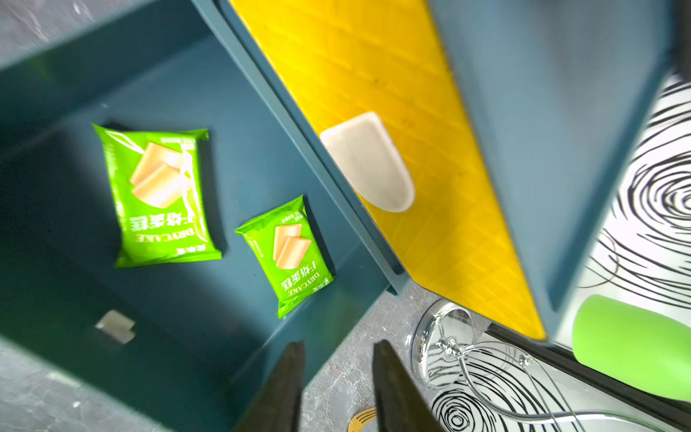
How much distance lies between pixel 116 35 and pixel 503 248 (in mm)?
226

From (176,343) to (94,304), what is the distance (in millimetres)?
74

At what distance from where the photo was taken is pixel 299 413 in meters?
0.086

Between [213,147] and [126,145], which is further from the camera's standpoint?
[213,147]

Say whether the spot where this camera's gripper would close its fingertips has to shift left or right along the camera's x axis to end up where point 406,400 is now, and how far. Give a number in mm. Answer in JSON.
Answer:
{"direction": "right", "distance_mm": 17}

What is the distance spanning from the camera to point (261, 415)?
0.060 meters

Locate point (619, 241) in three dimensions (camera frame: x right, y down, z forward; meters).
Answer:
(0.413, 0.036, 0.355)

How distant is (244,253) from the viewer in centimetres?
24.4

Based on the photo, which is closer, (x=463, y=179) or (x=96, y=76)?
(x=463, y=179)

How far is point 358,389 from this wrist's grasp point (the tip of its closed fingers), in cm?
31.3

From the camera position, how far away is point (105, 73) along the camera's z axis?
16.5cm

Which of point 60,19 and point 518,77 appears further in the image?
point 60,19

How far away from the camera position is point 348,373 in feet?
1.099

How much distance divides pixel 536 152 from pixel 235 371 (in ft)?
0.979

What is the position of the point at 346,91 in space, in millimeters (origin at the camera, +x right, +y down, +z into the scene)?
(2, -32, 67)

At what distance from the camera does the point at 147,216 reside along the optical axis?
194 mm

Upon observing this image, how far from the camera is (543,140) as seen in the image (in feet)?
0.248

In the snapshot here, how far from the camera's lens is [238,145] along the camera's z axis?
229 millimetres

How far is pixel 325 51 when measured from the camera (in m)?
0.063

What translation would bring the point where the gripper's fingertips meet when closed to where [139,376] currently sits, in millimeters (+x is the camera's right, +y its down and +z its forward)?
(-138, 54, 72)

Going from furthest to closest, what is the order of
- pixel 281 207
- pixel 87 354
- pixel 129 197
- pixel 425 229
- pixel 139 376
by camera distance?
pixel 281 207 > pixel 129 197 > pixel 139 376 > pixel 87 354 > pixel 425 229

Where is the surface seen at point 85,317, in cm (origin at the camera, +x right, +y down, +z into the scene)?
(-17.0, 6.4, 16.2)

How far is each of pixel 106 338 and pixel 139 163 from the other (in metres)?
0.118

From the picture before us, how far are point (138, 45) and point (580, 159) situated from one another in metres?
0.256

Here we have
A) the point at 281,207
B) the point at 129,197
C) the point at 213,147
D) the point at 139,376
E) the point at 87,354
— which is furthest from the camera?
the point at 281,207

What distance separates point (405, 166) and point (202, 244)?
207mm

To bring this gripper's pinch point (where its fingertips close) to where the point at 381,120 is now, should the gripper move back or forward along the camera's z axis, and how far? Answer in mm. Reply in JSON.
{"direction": "back", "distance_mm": 30}
